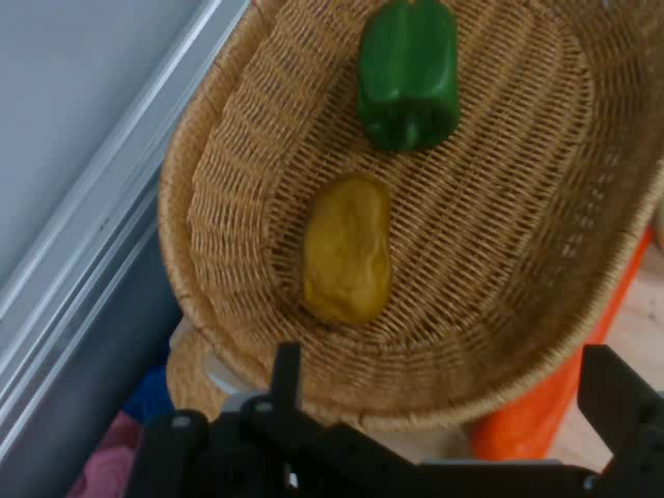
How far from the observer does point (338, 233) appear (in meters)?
0.362

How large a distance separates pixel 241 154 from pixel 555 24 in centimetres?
22.3

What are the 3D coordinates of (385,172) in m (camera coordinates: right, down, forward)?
(0.034, -0.049, 0.406)

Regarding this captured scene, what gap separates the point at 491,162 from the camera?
397 mm

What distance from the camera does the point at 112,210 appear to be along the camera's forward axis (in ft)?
1.403

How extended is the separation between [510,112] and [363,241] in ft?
0.442

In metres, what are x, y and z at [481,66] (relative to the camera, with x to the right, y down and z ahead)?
(0.098, -0.120, 0.416)

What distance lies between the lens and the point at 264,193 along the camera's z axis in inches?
16.29

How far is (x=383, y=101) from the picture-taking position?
369 millimetres

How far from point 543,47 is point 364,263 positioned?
19.3 cm

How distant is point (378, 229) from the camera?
0.362 m

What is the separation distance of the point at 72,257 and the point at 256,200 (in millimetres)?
132

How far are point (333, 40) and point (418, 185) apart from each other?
0.384 feet

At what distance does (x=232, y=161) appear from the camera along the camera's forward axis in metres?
0.408

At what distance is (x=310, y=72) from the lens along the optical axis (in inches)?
16.69

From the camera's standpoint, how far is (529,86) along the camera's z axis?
0.408 meters

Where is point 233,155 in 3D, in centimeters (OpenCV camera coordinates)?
(-6.4, -6.1, 40.7)

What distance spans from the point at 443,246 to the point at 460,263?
14 mm
